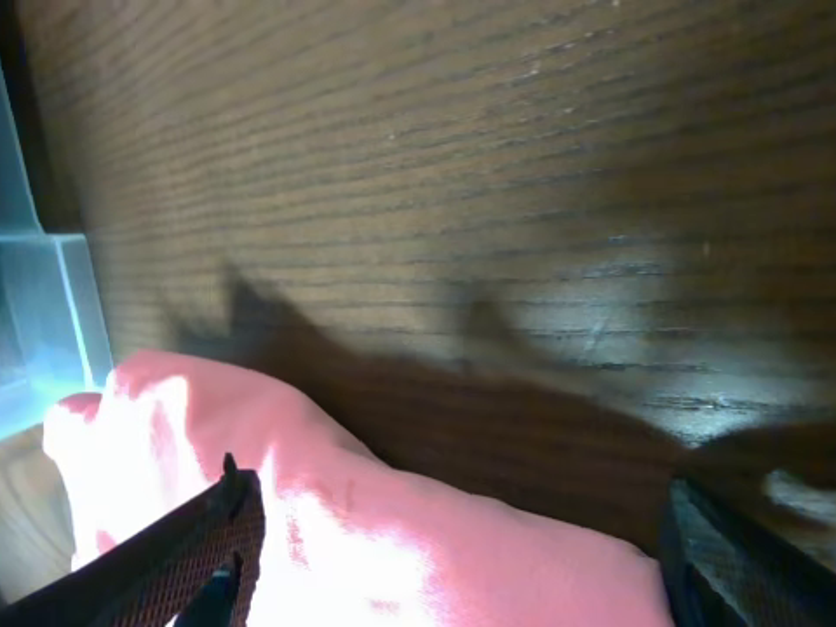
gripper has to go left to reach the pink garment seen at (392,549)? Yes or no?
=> yes
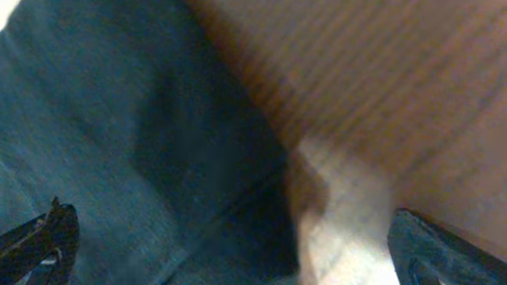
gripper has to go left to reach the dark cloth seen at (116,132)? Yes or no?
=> yes
